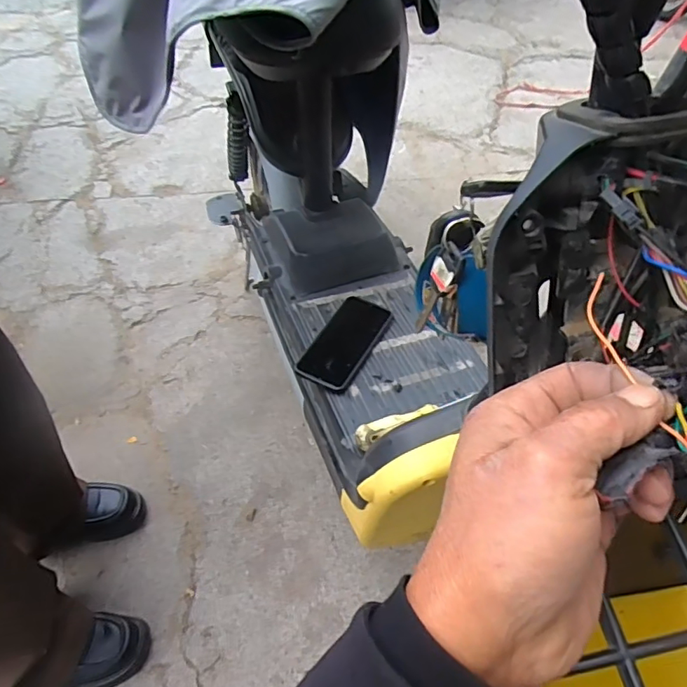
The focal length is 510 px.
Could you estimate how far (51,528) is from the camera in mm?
770

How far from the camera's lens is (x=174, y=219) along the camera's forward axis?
1464 millimetres

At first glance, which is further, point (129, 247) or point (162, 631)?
point (129, 247)

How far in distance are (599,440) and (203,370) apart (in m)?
1.013

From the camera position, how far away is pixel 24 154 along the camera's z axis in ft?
5.674

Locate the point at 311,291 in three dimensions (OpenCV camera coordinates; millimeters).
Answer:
(-50, -82, 807)

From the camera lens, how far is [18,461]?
0.617m

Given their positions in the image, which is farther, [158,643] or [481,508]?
[158,643]

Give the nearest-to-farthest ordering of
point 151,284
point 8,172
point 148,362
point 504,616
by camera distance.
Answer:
point 504,616
point 148,362
point 151,284
point 8,172

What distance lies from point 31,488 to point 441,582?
2.194ft

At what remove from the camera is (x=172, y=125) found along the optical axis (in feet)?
5.949

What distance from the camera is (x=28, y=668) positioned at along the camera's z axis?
0.643 m

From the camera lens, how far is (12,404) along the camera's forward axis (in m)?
0.589

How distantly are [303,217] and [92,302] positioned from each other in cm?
69.3

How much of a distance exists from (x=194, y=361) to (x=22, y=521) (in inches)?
18.79

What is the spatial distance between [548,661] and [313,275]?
672 millimetres

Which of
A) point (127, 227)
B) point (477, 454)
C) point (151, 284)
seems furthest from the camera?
point (127, 227)

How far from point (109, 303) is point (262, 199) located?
466mm

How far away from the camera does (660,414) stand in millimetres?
190

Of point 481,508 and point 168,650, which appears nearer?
point 481,508

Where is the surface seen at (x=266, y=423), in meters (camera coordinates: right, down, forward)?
(-0.155, 0.160, 1.033)

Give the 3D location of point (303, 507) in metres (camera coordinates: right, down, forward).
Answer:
(-0.072, 0.292, 0.914)

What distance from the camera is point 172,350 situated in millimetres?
1132
